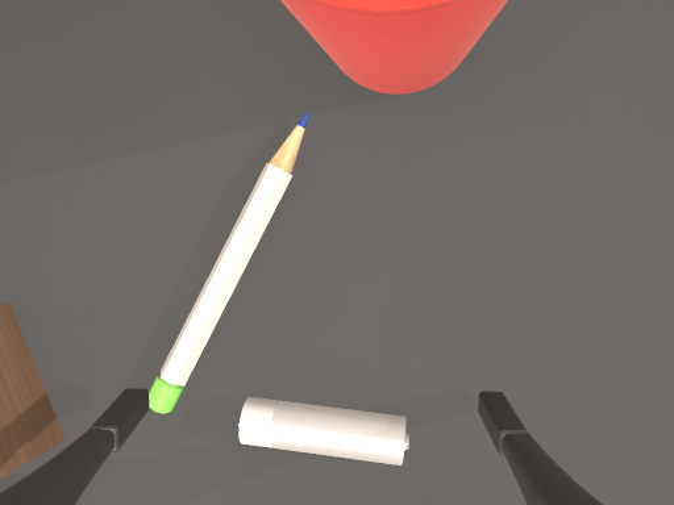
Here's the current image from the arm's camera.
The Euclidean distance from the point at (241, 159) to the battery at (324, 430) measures nine centimetres.
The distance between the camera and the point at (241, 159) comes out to eighteen centimetres.
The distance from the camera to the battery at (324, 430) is seventeen centimetres.
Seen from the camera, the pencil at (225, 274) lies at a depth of eighteen centimetres.
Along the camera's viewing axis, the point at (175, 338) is nineteen centimetres out.
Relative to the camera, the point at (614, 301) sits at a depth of seventeen centimetres.
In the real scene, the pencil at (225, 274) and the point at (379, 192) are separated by five centimetres, point to point.
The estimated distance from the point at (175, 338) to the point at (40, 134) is eight centimetres.
